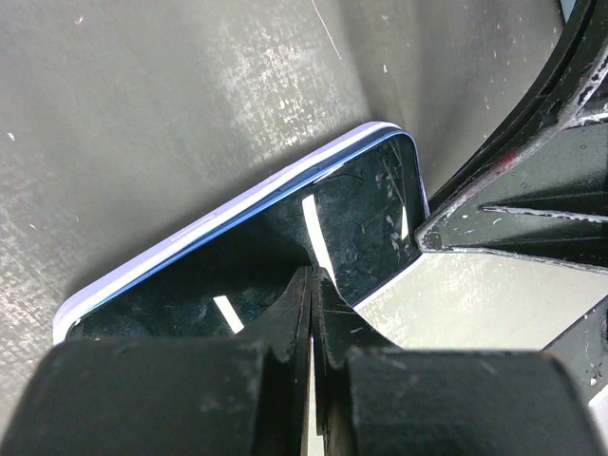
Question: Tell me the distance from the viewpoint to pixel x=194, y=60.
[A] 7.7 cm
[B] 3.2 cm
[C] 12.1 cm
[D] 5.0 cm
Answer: C

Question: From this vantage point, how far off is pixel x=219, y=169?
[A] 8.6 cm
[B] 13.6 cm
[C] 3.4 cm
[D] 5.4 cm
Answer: B

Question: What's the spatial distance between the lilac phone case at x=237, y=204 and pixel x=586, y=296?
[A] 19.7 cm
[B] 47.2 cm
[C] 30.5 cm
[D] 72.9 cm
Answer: C

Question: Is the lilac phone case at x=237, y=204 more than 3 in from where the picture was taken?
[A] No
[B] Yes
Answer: B

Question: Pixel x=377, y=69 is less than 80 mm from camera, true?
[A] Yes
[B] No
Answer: B

